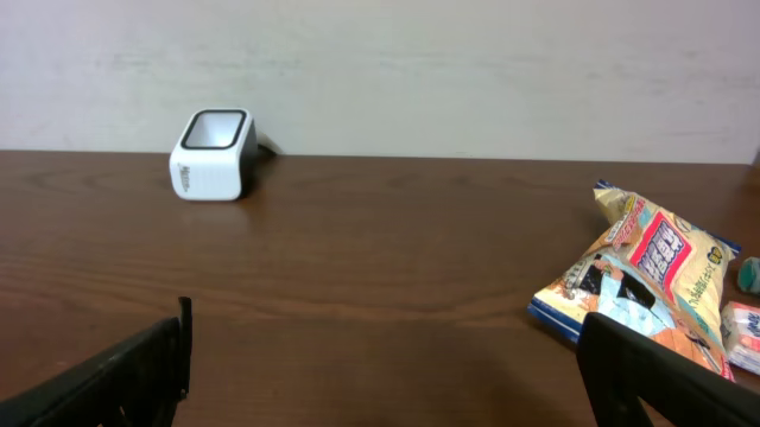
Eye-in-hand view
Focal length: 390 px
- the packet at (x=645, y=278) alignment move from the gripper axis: Right: 204 mm, then down: 96 mm.
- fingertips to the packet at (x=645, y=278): 285 mm.
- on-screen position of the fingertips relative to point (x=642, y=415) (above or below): Above.
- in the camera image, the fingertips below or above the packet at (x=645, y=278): Below.
